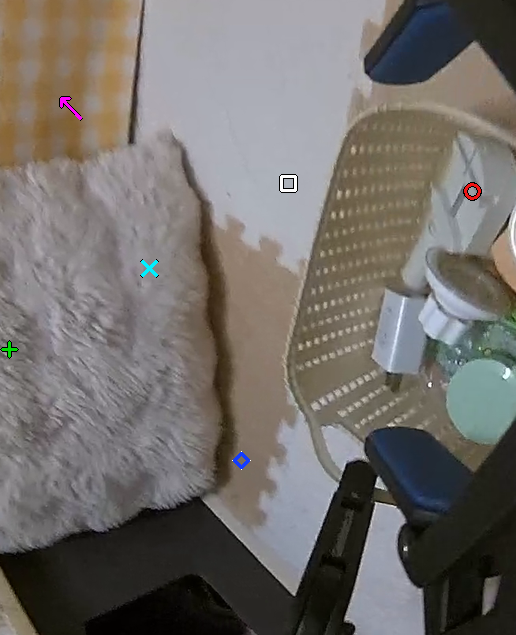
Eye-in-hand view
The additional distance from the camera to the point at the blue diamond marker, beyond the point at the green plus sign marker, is 0.140 m.
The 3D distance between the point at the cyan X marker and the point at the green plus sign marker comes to 0.134 m.
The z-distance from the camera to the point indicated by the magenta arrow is 0.513 m.
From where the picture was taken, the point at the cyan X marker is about 0.480 m away.
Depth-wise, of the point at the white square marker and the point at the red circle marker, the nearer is the point at the red circle marker.
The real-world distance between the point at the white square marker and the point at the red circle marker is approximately 0.186 m.
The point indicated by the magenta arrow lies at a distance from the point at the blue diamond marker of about 0.396 m.
